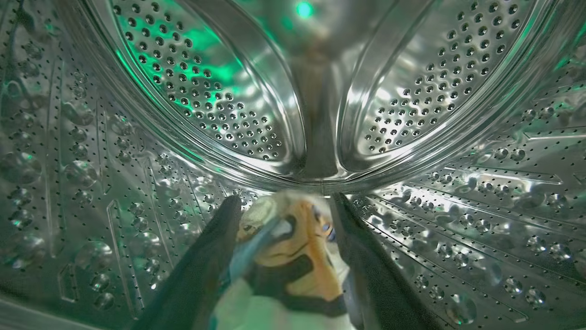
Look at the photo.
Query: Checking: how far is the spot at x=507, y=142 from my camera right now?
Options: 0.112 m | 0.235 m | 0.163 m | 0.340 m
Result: 0.235 m
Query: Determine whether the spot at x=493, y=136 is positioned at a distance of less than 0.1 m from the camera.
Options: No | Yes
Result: No
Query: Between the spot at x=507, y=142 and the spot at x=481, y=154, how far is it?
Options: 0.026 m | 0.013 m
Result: 0.026 m
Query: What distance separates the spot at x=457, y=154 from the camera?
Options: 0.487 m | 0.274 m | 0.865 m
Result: 0.274 m
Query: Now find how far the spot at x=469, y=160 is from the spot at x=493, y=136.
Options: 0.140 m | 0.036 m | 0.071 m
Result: 0.036 m
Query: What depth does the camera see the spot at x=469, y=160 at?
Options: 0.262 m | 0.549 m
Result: 0.262 m
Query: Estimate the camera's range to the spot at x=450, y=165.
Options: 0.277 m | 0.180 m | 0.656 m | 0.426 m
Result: 0.277 m
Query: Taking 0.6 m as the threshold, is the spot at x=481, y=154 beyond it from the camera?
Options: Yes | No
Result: No
